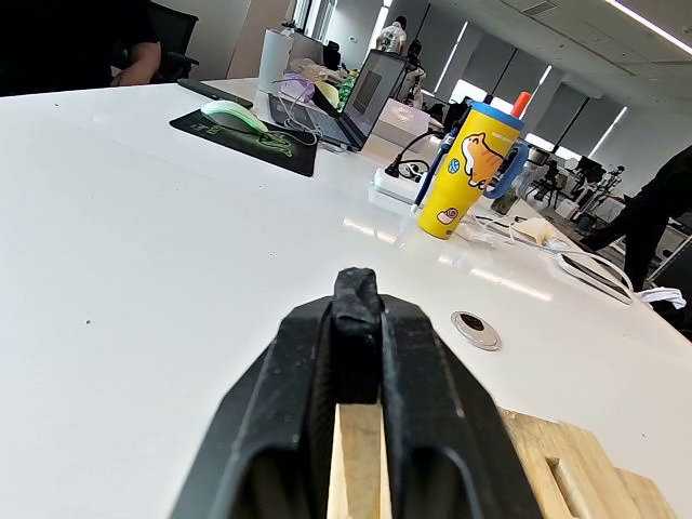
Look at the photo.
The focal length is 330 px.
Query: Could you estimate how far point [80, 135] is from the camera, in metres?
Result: Point [80, 135] sits about 0.385 metres away.
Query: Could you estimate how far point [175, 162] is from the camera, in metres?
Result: Point [175, 162] sits about 0.423 metres away.
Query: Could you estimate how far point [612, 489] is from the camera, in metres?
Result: Point [612, 489] sits about 0.219 metres away.
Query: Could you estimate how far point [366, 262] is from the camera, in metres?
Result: Point [366, 262] sits about 0.398 metres away.
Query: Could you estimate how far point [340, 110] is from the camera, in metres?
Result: Point [340, 110] sits about 1.206 metres away.
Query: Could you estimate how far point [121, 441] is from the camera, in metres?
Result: Point [121, 441] sits about 0.155 metres away.
